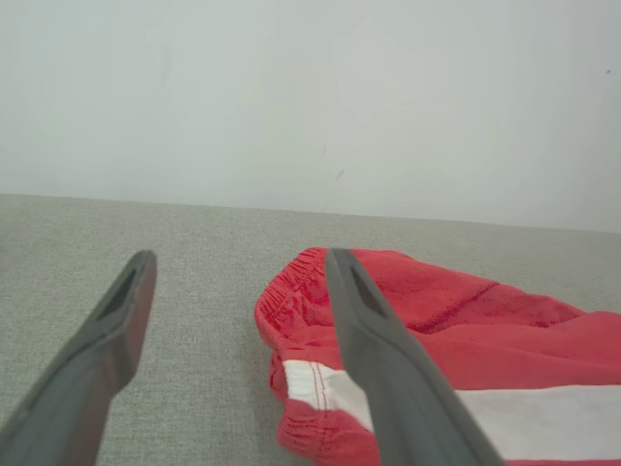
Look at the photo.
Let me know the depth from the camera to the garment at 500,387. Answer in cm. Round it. 24 centimeters.
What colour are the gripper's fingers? The gripper's fingers are grey.
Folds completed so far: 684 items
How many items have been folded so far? So far, 684 items have been folded.
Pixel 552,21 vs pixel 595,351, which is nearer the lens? Pixel 595,351.
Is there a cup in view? No, there's no cup.
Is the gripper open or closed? The gripper is open.
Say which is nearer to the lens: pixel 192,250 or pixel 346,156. Pixel 192,250.
